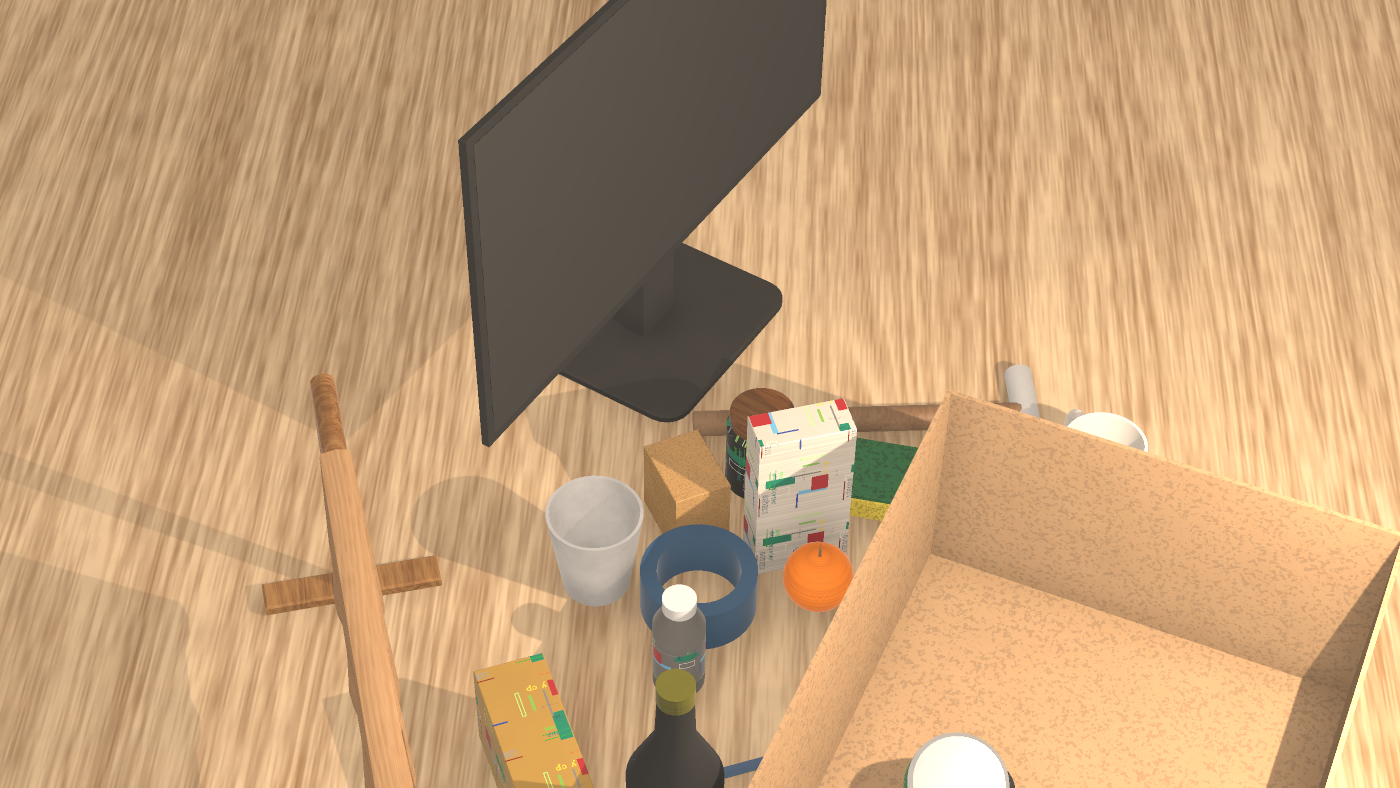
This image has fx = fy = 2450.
**The monitor located at [625, 198] is how far from the camera?**
2.25 m.

**Is the separation between the box located at [685, 483] and the camera under 1 m?**
No.

**Could you work out the distance between the spot at pixel [1056, 354] and the box located at [685, 483]?**
0.45 m.

